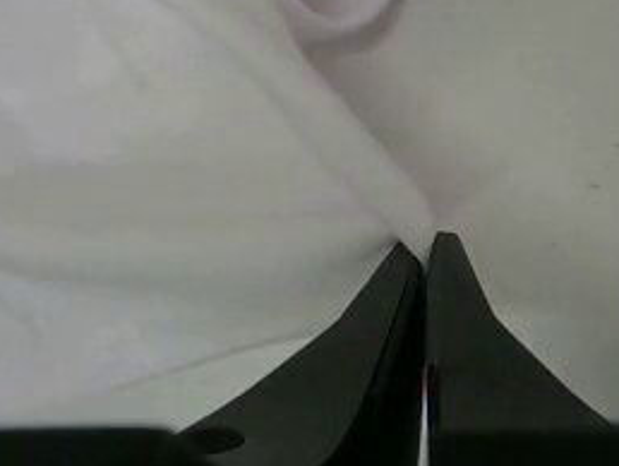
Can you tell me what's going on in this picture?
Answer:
A dark two-fingered gripper is pinching a piece of white fabric that lies on a pale surface.
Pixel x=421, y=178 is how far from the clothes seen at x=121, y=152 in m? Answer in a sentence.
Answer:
The segment joining the clothes seen at x=121, y=152 and pixel x=421, y=178 has a length of 0.095 meters.
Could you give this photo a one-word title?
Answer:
Pinch
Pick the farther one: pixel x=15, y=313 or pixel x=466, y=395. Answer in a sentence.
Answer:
Measured from the camera, the farther of pixel x=15, y=313 and pixel x=466, y=395 is pixel x=15, y=313.
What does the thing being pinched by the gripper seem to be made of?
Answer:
Thin white fabric
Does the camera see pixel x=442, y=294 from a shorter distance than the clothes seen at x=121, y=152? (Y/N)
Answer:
Y
